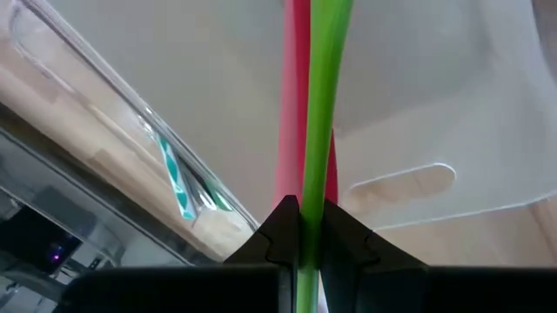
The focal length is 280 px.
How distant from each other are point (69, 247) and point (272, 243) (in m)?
2.80

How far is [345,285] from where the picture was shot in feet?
0.22

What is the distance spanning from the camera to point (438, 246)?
252 millimetres

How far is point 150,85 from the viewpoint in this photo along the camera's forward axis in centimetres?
21.0

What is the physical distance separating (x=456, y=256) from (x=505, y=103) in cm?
15.7

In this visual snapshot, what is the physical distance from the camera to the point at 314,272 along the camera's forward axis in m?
0.09

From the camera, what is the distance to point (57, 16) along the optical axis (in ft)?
0.63

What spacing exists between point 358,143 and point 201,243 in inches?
9.97

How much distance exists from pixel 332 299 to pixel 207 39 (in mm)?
162

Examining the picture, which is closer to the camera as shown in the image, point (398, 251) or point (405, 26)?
point (398, 251)

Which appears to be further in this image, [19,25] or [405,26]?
[19,25]

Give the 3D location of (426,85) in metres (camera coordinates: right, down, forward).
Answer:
(0.083, -0.042, 0.160)

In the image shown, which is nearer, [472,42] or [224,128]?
[472,42]

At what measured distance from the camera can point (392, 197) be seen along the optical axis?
0.23 meters

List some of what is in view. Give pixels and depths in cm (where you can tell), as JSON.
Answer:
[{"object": "slim green utensil handle", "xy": [325, 96], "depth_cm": 7.3}, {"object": "red handle", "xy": [291, 103]}]

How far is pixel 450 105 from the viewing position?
166mm

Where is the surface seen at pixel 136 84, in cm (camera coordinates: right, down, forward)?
(-11.1, -5.7, 21.4)

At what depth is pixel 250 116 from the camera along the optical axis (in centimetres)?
20.8
